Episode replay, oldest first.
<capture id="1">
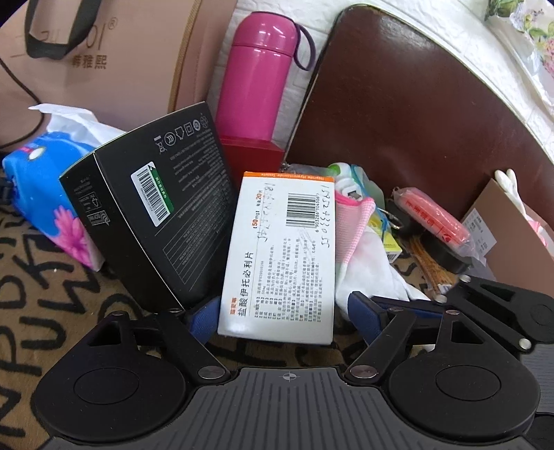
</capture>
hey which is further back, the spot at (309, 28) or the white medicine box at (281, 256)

the spot at (309, 28)

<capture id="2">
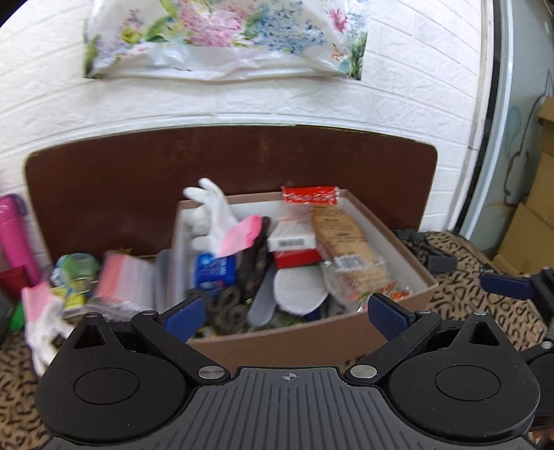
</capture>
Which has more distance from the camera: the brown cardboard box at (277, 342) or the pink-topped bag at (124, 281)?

the pink-topped bag

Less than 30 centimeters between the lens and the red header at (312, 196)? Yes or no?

no

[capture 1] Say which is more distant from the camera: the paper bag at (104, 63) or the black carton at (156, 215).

the paper bag

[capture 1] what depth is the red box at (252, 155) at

21.7 centimeters

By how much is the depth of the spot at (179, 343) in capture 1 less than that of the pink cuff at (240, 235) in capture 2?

28.6 centimeters

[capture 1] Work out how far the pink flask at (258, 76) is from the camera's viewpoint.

20.7 centimeters

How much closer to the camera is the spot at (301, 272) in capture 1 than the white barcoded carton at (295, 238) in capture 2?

20.7 centimeters

